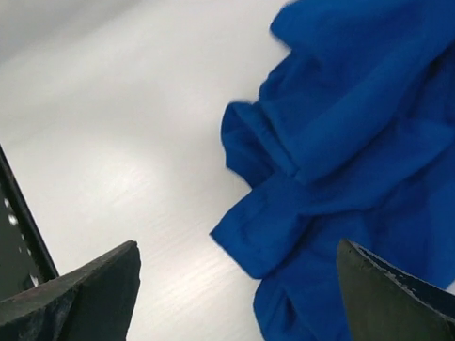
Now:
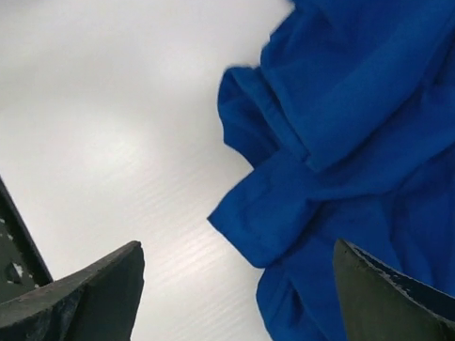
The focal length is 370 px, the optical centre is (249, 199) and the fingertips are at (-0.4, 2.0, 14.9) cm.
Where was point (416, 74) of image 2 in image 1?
[390, 106]
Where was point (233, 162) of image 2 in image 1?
[234, 185]
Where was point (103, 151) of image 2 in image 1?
[118, 175]
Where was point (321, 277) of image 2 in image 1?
[312, 285]
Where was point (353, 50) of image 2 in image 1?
[340, 87]
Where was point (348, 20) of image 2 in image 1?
[336, 62]
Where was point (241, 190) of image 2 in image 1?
[240, 207]
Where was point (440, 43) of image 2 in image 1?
[411, 83]
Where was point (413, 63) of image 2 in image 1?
[387, 99]
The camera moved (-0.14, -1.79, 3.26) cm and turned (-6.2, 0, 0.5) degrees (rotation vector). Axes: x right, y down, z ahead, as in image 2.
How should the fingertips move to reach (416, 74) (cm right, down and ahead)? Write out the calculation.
Same point in image 1: (390, 106)
Lens distortion: small
Without the rotation = (390, 106) rotated by (6.2, 0, -0.5) degrees = (394, 61)
Shift in x = 394 - 416 = -22 px
Pixels from centre = 394 - 249 = 145 px
Depth = (focal length · move right - pixels from centre · move ahead) / shift = (370 · (-0.14) - 145 · 3.26) / (-22) = (-51.8 - 472.7) / (-22) = -524.5 / (-22) = 23.8 cm
Right of the camera ≈ 11.0 cm
Down from the camera ≈ -8.2 cm
Offset = (right, down, depth) - fingertips = (11.0, -8.2, 23.8) - (-0.4, 2.0, 14.9) = (11.4, -10.2, 8.9) cm
Would the fingertips close on that exact spot? no
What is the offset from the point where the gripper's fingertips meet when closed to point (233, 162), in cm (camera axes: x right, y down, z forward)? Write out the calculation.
Same point in image 1: (234, 185)
Lens distortion: small
Without the rotation = (234, 185) rotated by (6.2, 0, -0.5) degrees = (234, 145)
Shift in y = 145 - 162 = -17 px
Pixels from centre = 145 - 199 = -54 px
Depth = (focal length · move down - pixels from centre · move ahead) / shift = (370 · (-1.79) - (-54) · 3.26) / (-17) = (-662.3 - (-176.04)) / (-17) = -486.26 / (-17) = 28.6 cm
Right of the camera = (x - centre x) · depth / focal length = (233 - 249) · 28.6 / 370 = -1.2 cm
Down from the camera = (y - centre y) · depth / focal length = (162 - 199) · 28.6 / 370 = -2.9 cm
Offset = (right, down, depth) - fingertips = (-1.2, -2.9, 28.6) - (-0.4, 2.0, 14.9) = (-0.8, -4.9, 13.7) cm
Would the fingertips close on that exact spot? no
